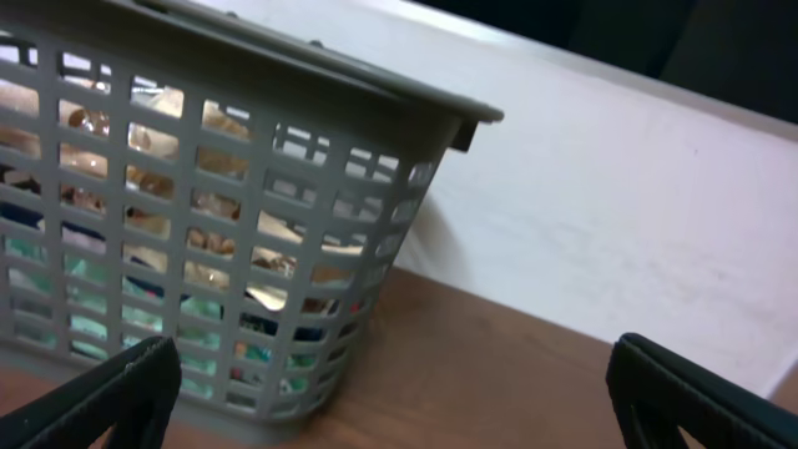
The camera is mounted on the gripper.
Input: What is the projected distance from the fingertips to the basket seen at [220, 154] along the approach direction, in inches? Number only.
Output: 5.0
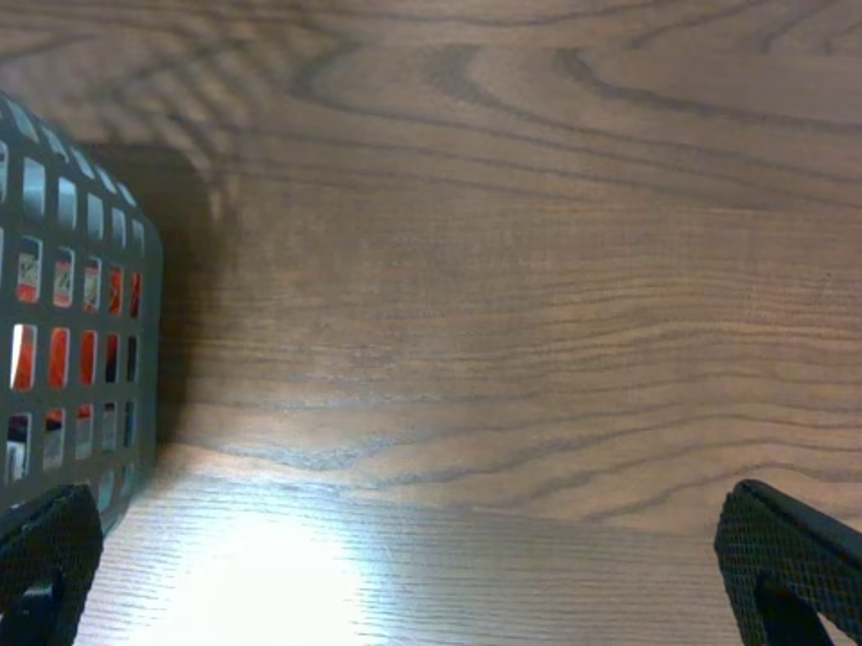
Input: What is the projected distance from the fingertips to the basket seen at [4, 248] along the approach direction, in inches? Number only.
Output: 5.5
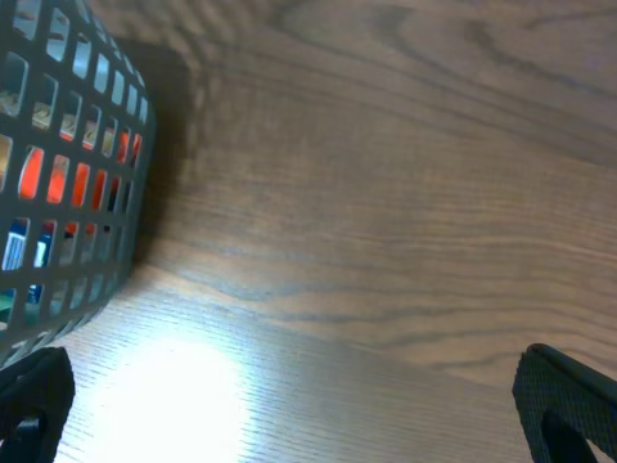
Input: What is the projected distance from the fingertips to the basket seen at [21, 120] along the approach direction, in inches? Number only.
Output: 4.7
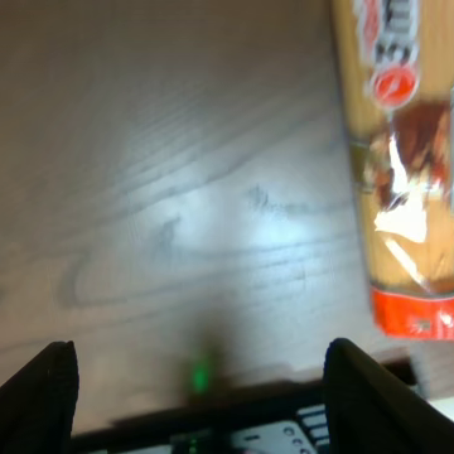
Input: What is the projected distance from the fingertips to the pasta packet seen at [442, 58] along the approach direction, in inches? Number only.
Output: 4.4
